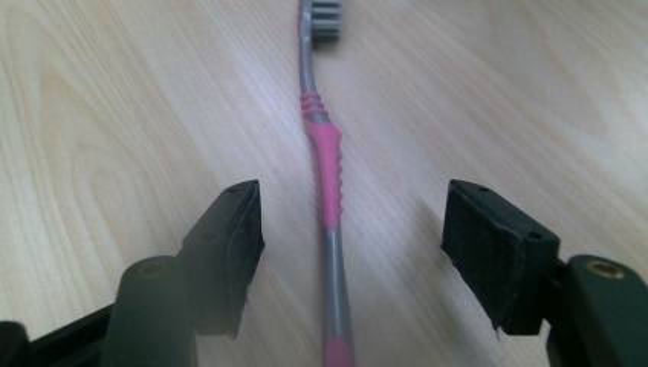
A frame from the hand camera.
The Euclidean distance from the toothbrush handle at <329, 172> to the spot at <561, 182> measures 8.6 cm.
Measured from the camera, the toothbrush handle at <329, 172> is 11.4 cm away.
The distance from the spot at <370, 110> to the spot at <52, 294> is 12.8 cm.
The distance from the camera to the spot at <107, 156> comes out to 12.4 cm.
Relative to the camera, the spot at <95, 236> sits at a depth of 11.5 cm.
The distance from the camera to the spot at <370, 110> is 13.1 cm.
